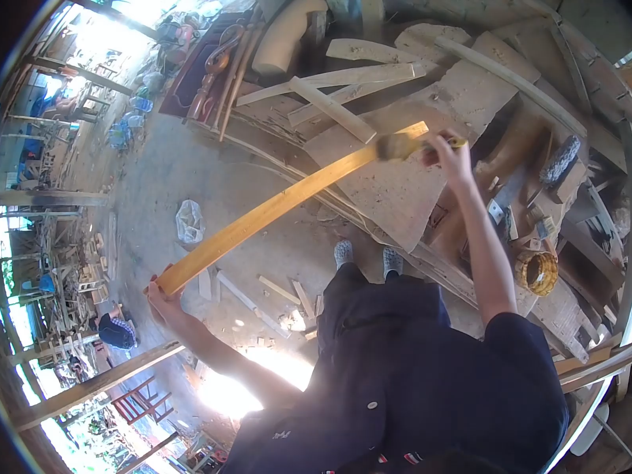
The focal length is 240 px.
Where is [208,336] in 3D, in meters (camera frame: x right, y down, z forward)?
(-0.189, 0.169, 0.367)

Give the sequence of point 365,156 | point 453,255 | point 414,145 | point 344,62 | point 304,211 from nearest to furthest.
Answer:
point 414,145, point 365,156, point 453,255, point 344,62, point 304,211

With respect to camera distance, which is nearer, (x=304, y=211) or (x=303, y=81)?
(x=303, y=81)

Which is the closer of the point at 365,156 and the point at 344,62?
the point at 365,156

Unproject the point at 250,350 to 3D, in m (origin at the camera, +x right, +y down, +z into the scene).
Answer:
(-0.554, 0.916, 1.781)

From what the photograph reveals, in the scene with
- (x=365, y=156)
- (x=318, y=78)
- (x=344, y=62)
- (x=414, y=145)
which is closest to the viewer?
(x=414, y=145)

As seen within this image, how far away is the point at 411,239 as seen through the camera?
64.9 centimetres

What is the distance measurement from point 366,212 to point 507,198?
42.7 centimetres

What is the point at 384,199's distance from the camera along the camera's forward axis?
26.41 inches

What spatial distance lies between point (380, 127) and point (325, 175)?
33.3cm

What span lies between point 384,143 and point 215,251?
41.3cm

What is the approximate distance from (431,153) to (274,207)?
33.2 cm

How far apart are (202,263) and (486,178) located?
0.734 m

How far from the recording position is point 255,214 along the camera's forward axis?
0.418m

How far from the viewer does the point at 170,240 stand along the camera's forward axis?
6.688 feet

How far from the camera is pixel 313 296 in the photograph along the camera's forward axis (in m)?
1.601

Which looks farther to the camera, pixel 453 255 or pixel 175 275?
pixel 453 255

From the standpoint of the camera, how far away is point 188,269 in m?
0.366

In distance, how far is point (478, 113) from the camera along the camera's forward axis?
55.0 cm

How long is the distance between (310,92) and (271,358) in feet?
5.909

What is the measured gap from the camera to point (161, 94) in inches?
84.42

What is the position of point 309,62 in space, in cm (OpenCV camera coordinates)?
(-5.8, -89.4, 100.8)

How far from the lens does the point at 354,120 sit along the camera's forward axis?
2.258 ft
